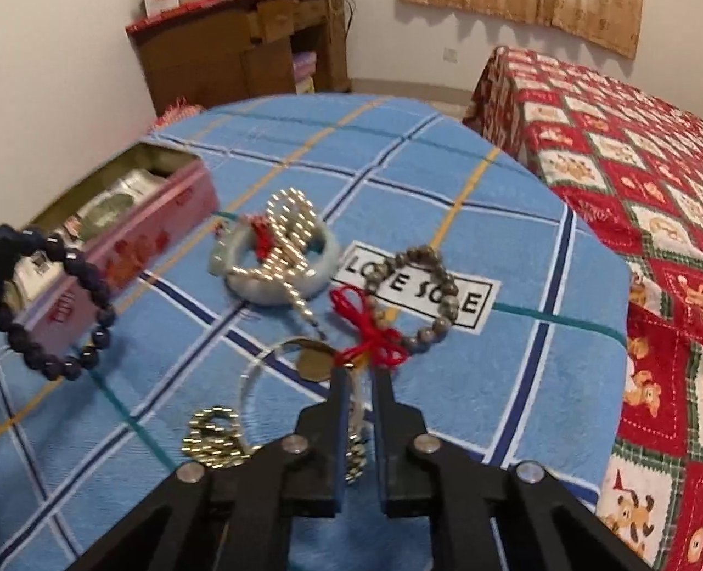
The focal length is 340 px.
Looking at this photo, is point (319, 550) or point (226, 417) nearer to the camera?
point (319, 550)

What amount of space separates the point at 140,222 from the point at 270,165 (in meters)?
0.13

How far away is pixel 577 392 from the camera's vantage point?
0.12 metres

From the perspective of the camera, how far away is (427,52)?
171.6cm

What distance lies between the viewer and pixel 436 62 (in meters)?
1.76

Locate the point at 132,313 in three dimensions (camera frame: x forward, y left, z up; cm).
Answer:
(19.1, 14.7, -1.8)

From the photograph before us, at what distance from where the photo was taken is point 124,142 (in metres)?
1.09

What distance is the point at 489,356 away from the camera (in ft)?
0.48

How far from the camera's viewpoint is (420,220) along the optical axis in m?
0.22

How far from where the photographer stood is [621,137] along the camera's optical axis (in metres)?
0.36

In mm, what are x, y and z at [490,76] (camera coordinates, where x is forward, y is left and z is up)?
(1024, -525, 803)

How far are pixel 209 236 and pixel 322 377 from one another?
14.5cm

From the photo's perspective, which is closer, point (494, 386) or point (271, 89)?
point (494, 386)

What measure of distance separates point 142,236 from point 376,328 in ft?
0.57

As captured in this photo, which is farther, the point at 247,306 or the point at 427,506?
the point at 247,306

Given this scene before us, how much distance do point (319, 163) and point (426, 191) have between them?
10.0cm

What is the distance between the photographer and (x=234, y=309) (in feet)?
0.62
